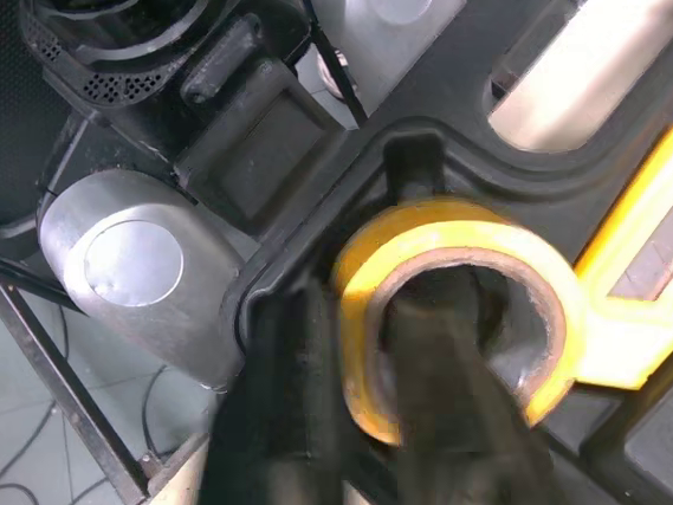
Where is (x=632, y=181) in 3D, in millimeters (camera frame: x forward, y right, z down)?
(101, 64, -15)

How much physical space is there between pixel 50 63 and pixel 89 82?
0.081 ft

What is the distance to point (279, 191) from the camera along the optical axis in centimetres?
10.9

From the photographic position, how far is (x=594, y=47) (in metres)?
0.121

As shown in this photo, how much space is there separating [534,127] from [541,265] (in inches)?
2.17

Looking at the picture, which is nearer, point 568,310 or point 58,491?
point 568,310

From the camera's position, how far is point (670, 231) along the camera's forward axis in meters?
0.097

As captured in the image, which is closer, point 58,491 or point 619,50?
point 619,50

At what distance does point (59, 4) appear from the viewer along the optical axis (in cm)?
17.3

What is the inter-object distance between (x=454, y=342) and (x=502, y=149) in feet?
0.160

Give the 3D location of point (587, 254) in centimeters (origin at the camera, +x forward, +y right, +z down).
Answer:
(10.1, 5.4, 0.1)

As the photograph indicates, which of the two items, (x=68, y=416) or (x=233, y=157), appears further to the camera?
(x=68, y=416)

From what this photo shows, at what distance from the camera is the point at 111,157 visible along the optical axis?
25.3cm

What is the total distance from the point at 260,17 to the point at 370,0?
0.074 metres

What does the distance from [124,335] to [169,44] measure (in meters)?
0.165

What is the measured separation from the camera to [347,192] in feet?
0.322

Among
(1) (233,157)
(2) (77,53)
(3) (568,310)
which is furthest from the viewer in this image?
(2) (77,53)

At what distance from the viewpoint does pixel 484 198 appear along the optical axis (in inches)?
4.11

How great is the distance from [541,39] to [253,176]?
0.256 feet

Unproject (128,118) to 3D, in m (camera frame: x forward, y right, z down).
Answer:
(0.221, -0.102, -0.065)

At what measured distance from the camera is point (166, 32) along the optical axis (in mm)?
200

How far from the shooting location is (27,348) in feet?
2.256

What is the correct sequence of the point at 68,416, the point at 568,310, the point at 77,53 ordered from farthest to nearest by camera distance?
1. the point at 68,416
2. the point at 77,53
3. the point at 568,310
